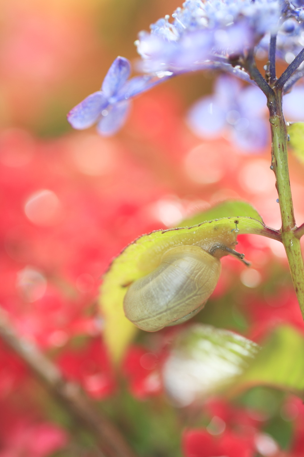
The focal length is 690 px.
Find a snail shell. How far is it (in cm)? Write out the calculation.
Position in the image: (173, 289)
Endpoints: (131, 321), (215, 257)
Span in the image = √((215 − 131)² + (321 − 257)²) = 106 px
True span ≈ 1.6 cm
Depth = focal length × true span ÷ span in the image = 690 × 1.6 ÷ 106 = 10.4 cm
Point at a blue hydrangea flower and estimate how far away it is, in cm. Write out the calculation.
Position in the image: (110, 99)
Endpoints: (78, 129), (146, 75)
Span in the image = √((146 − 78)² + (129 − 75)²) = 87 px
True span ≈ 1.5 cm
Depth = focal length × true span ÷ span in the image = 690 × 1.5 ÷ 87 = 11.9 cm
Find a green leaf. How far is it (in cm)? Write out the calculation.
Position in the image: (151, 259)
Endpoints: (101, 309), (251, 218)
Span in the image = √((251 − 101)² + (309 − 218)²) = 175 px
True span ≈ 2.9 cm
Depth = focal length × true span ÷ span in the image = 690 × 2.9 ÷ 175 = 11.4 cm
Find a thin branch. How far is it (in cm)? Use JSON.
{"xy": [272, 58], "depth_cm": 10.6}
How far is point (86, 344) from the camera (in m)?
0.16
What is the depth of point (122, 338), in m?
0.14
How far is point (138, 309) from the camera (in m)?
0.11
